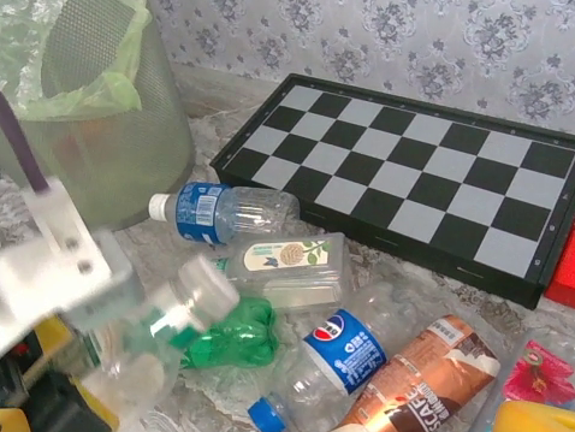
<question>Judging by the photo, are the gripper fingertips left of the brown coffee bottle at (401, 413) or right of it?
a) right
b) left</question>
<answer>b</answer>
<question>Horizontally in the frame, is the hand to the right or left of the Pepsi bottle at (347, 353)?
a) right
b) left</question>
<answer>b</answer>
